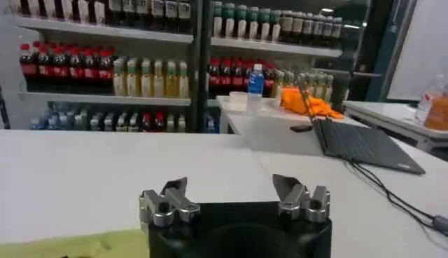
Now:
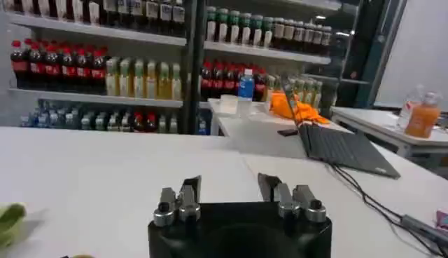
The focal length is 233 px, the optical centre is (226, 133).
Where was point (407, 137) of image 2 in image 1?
[427, 130]
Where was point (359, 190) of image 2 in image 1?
[383, 188]
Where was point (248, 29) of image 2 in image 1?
[255, 23]
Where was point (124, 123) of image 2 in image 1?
[132, 123]
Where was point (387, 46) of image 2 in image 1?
[400, 37]
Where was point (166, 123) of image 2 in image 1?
[174, 121]
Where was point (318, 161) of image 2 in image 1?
[336, 158]
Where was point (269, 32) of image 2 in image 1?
[277, 26]
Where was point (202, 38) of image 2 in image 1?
[209, 35]
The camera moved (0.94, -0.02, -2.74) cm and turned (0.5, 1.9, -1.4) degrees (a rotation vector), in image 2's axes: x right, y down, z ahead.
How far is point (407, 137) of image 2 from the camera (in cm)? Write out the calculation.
In image 1: (427, 130)
Lens distortion: small
Without the rotation = (427, 130) rotated by (-0.5, -1.9, 1.4) degrees = (414, 137)
Parallax in x = 414 - 407 = 7 px, too small to triangulate
Depth by eye ~ 105.2 cm
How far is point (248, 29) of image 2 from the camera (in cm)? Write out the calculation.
In image 1: (255, 23)
Lens distortion: small
Without the rotation = (255, 23) rotated by (-0.5, -1.9, 1.4) degrees = (250, 27)
Parallax in x = 250 - 248 = 2 px, too small to triangulate
Depth by eye ~ 141.8 cm
